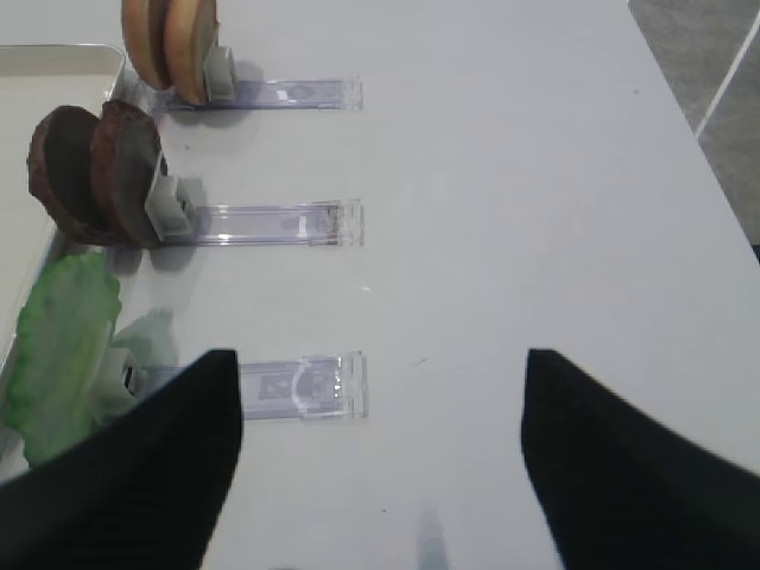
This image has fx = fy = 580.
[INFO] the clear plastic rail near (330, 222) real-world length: 12.2 cm
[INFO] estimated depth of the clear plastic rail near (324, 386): 34.2 cm
